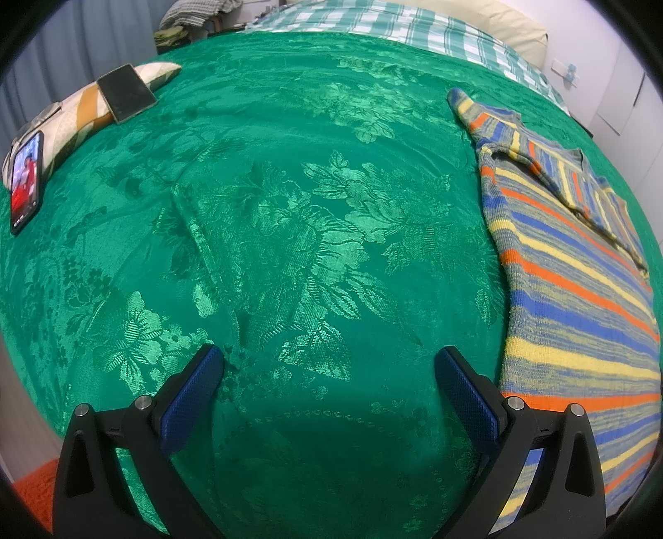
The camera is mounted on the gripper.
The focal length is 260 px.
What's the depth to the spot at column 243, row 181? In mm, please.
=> 147
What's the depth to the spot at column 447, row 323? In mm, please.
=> 109
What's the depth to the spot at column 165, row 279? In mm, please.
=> 112
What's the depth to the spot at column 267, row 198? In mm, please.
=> 140
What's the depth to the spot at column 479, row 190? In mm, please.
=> 162
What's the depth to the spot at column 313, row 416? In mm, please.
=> 88
